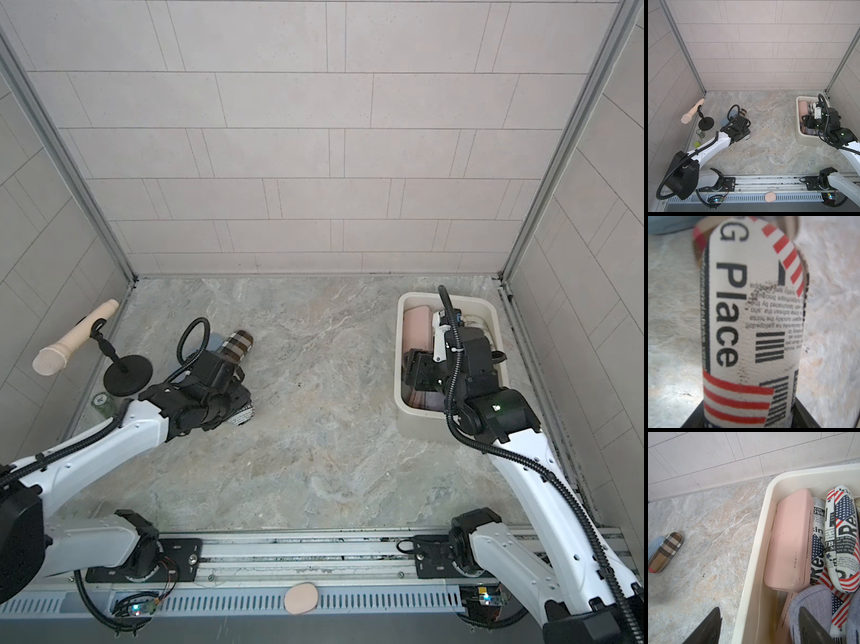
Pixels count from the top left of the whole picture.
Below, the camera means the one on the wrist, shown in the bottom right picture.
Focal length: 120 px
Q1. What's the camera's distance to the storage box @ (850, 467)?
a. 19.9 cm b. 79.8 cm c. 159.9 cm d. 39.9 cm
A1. a

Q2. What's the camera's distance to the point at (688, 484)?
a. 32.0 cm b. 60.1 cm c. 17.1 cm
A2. b

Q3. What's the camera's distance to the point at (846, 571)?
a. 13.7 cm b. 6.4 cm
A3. a

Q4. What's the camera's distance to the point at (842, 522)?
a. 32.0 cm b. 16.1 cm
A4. b

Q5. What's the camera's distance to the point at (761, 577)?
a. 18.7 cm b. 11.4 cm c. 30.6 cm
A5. a

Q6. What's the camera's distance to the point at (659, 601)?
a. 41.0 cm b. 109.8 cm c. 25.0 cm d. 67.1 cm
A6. a

